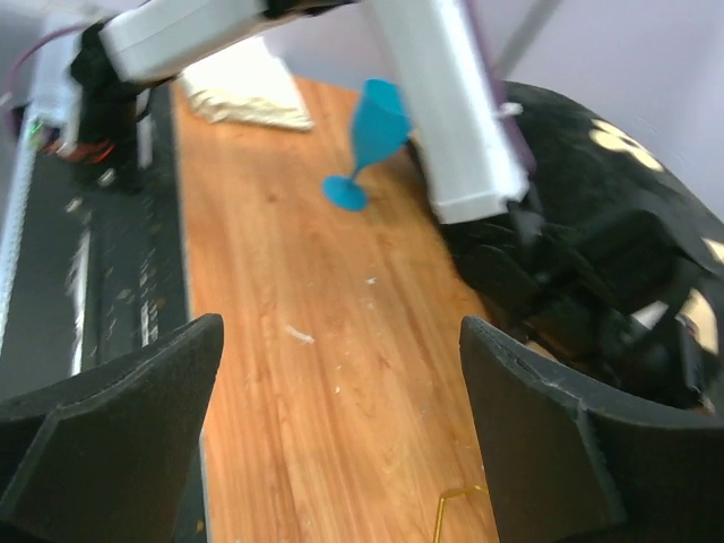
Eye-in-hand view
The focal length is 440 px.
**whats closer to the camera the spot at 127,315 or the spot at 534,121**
spot at 127,315

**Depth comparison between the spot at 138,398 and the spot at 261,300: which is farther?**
spot at 261,300

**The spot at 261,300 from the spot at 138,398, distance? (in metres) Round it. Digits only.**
0.40

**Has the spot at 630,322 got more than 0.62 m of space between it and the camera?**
No

